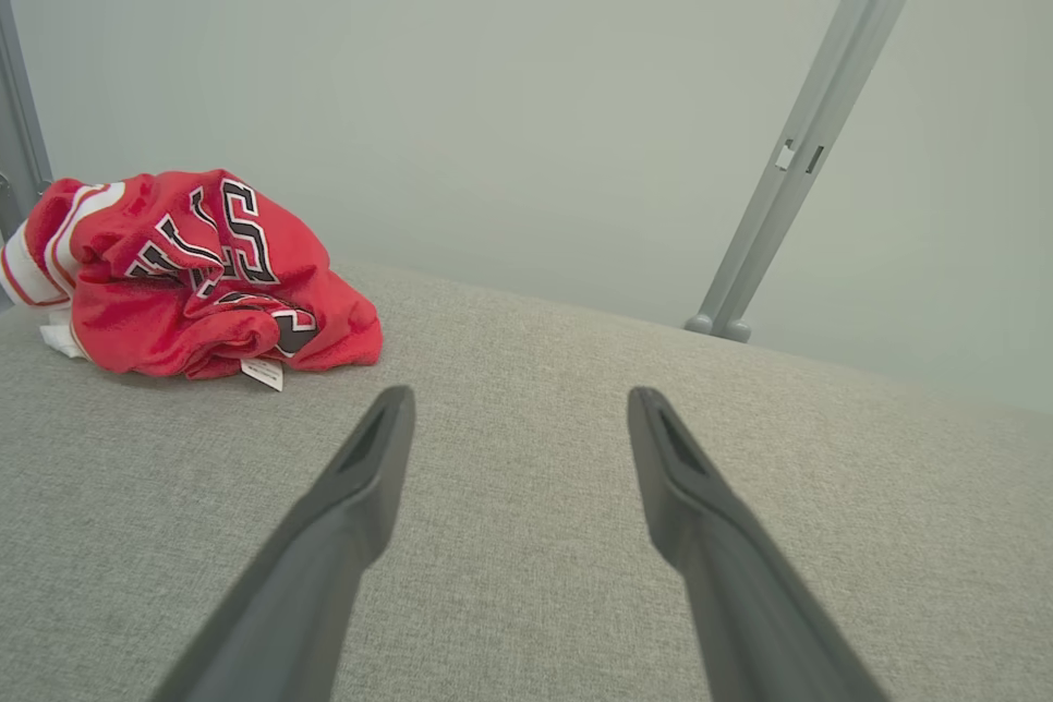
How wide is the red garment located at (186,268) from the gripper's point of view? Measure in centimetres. Around 11.0 cm, I'd say.
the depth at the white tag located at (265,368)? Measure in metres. Approximately 0.293 m.
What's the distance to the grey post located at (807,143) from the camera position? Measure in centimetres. That's 61.6 cm.
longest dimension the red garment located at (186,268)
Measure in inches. 6.5 in or so.
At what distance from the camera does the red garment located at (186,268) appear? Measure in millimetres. I'd estimate 273 mm.
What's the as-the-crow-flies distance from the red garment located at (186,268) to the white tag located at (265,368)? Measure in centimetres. Around 6.4 cm.
